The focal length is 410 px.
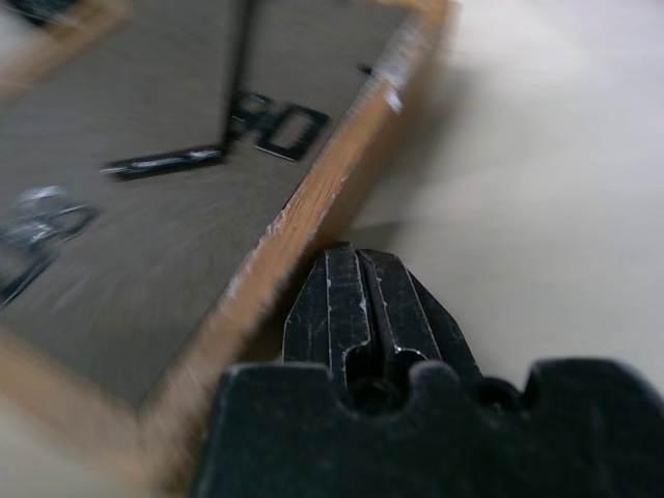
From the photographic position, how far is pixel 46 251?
99 mm

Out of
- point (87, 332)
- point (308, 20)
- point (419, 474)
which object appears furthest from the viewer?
point (308, 20)

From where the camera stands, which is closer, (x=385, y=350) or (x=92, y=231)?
(x=385, y=350)

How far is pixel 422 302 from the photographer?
0.252ft

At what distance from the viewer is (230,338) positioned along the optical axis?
82mm

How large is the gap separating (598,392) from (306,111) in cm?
10.0

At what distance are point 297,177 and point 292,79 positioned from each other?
0.039 metres

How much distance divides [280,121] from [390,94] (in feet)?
0.117

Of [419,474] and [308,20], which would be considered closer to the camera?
[419,474]

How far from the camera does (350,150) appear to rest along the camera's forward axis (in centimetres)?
11.4

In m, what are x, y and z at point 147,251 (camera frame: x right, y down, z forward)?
(-0.043, 0.001, 0.098)

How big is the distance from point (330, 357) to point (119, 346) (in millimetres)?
49

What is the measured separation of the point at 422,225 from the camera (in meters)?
0.118

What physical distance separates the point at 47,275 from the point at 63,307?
11 mm

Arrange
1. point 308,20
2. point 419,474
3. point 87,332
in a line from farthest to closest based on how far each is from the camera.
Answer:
point 308,20, point 87,332, point 419,474

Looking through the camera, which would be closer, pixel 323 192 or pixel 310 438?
pixel 310 438

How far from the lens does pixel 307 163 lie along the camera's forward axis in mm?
112

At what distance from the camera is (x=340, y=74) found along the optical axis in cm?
12.8

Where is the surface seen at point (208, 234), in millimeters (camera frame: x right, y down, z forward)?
(-29, -3, 100)

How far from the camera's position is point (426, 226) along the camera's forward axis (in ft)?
0.388

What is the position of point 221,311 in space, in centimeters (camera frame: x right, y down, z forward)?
(-2.2, 1.3, 8.6)

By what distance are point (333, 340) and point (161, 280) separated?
48 millimetres

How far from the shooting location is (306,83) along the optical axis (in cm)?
12.7
